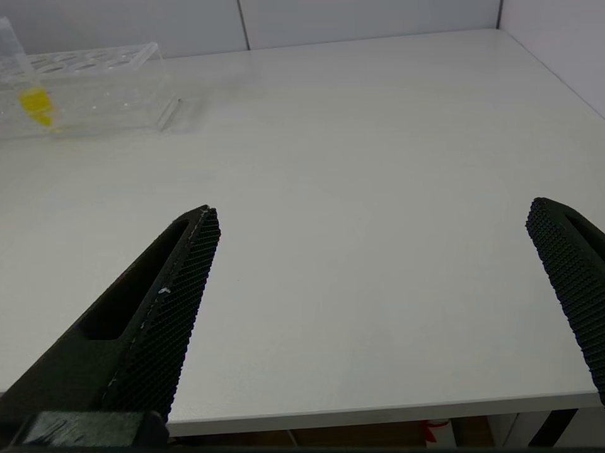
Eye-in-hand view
[request] Is it more than 10 in from the camera to the spot at pixel (39,28)? (yes/no)
[reply] yes
[request] What depth does the camera see the spot at pixel (166,385) at? (Unit: inches)
[reply] about 3.5 in
[request] Camera-to-spot at pixel (321,251) range? (Unit: inches)
[reply] about 12.9 in
[request] Compute the depth of the spot at pixel (465,225) in camera coordinates. (Unit: inches)
[reply] about 12.8 in
[request] Has the spot at pixel (314,129) got more than 30 in of space between it and the camera? (yes/no)
[reply] no
